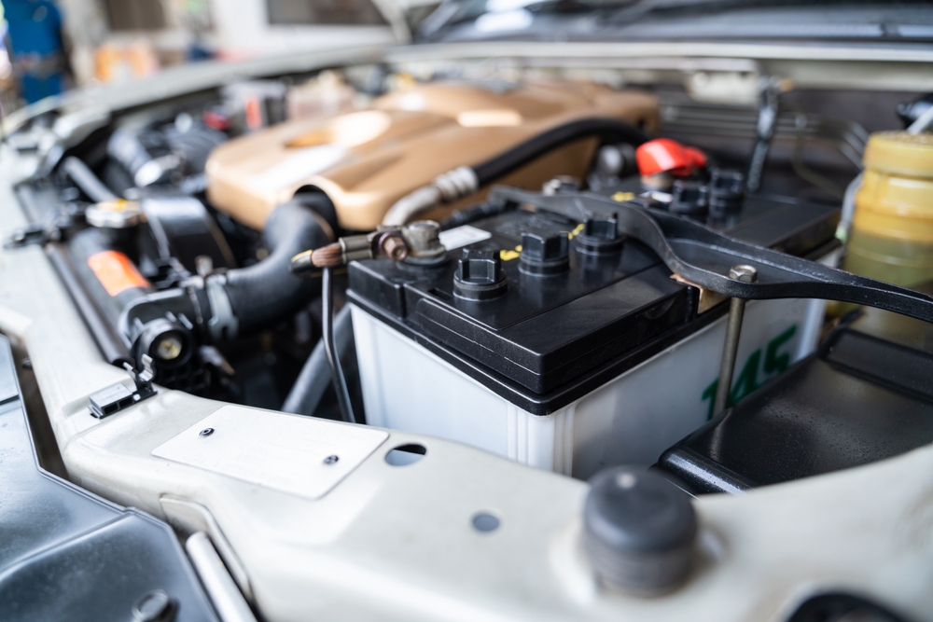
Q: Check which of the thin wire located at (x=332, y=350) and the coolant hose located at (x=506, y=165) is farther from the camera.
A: The coolant hose
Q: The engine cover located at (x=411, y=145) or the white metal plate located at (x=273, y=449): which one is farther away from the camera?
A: The engine cover
